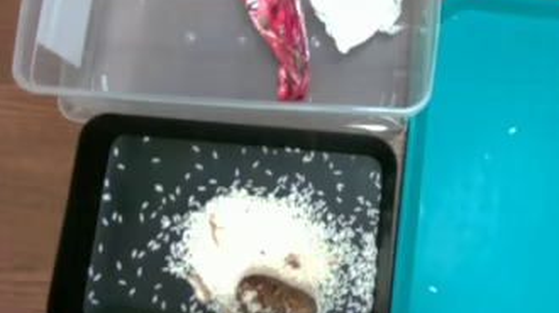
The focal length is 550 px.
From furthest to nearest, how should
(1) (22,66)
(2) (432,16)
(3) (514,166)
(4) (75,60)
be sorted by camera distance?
(4) (75,60), (3) (514,166), (1) (22,66), (2) (432,16)

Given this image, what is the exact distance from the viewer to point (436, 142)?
0.479 m

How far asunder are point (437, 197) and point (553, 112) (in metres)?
0.130

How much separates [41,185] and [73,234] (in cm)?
7.4

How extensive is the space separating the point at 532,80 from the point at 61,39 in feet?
1.344

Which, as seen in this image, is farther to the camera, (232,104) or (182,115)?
(182,115)

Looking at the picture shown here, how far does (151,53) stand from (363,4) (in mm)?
202

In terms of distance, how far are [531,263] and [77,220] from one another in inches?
15.11

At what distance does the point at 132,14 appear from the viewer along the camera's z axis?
1.767 ft

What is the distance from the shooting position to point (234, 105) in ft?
1.330

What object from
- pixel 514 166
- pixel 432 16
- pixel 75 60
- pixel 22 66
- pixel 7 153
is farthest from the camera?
pixel 7 153

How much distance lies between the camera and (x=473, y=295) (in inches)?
17.71

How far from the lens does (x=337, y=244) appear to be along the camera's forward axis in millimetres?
472

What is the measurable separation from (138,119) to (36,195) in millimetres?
120

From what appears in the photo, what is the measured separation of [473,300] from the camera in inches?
17.68

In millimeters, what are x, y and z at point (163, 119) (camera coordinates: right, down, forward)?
(-98, -32, 486)

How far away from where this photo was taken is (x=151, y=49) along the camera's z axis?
1.736 ft

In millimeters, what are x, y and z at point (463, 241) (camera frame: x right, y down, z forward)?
(158, 73, 459)

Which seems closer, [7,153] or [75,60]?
[75,60]

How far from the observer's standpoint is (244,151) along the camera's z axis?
19.67 inches

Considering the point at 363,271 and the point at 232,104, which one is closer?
the point at 232,104

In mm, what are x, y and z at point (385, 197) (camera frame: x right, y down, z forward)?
(92, 35, 472)

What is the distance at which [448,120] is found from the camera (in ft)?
1.578
